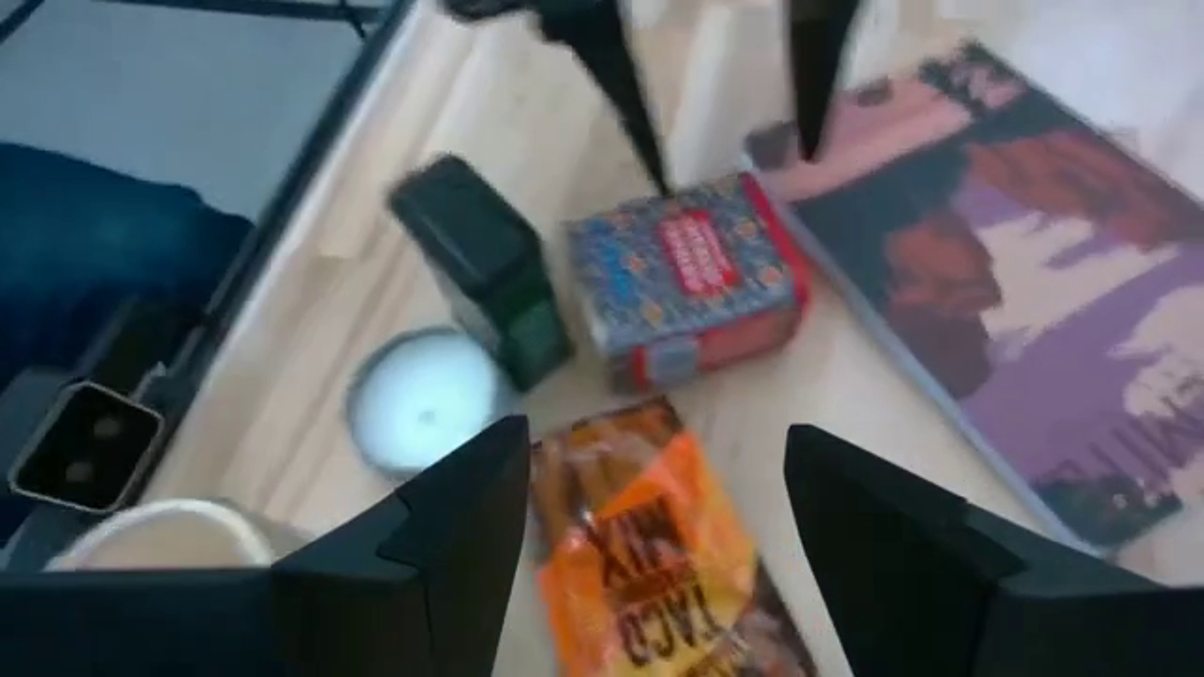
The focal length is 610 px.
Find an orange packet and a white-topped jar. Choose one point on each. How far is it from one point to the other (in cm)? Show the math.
Orange packet: pixel (640, 546), depth ≈ 20.9 cm
White-topped jar: pixel (424, 407), depth ≈ 22.6 cm
Gap across the image ≈ 9.2 cm
Depth gap = 22.6 − 20.9 = 1.7 cm
Straight-line distance = √(gap across the image² + depth gap²) = √(9.2² + 1.7²) = 9.4 cm
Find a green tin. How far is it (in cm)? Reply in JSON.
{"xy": [478, 264], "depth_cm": 19.1}
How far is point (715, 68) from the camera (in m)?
0.336
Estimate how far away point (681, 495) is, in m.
0.214
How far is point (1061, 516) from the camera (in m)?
0.208
